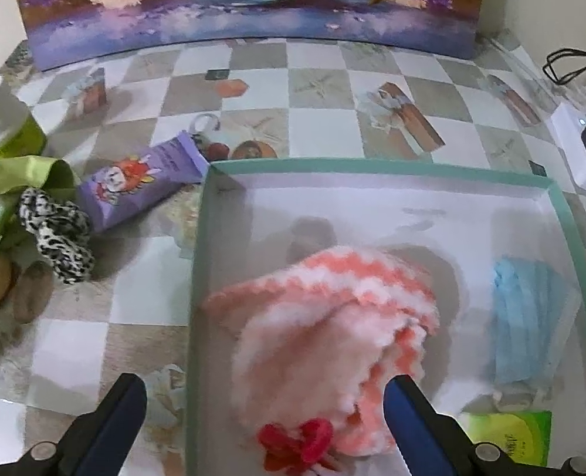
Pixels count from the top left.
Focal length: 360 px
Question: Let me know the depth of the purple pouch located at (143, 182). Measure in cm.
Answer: It's about 24 centimetres away.

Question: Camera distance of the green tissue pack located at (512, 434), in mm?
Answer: It's 158 millimetres away.

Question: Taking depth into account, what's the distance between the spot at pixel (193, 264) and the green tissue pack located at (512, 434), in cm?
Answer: Around 22 centimetres.

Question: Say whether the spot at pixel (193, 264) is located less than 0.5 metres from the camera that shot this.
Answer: Yes

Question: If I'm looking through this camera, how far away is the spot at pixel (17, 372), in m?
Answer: Looks like 0.19 metres.

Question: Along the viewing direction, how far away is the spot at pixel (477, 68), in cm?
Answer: I'd estimate 39 centimetres.

